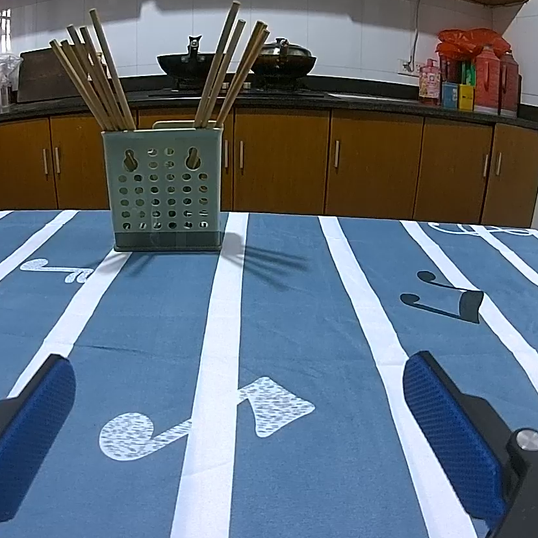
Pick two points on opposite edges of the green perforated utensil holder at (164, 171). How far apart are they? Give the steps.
True size ≈ 12.8 cm
Edges: (108, 186), (219, 185)
Size in pixels = √((219 − 108)² + (186 − 185)²) = 111 px
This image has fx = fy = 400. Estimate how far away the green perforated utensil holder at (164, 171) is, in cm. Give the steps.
Depth = focal length × true size ÷ size in pixels = 400 × 12.8 ÷ 111 = 46.1 cm
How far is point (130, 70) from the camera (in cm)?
192.4
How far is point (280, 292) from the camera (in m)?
0.386
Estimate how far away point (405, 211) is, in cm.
167.4
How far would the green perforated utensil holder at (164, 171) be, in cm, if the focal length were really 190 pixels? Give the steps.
Depth = focal length × true size ÷ size in pixels = 190 × 12.8 ÷ 111 = 21.9 cm
